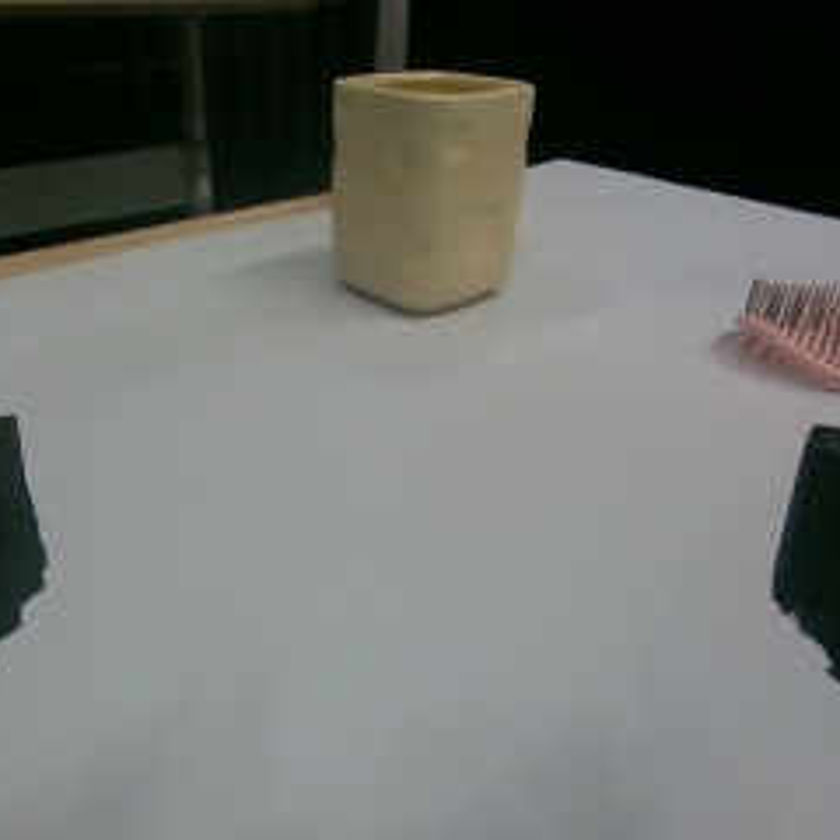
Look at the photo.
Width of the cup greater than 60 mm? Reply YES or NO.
YES.
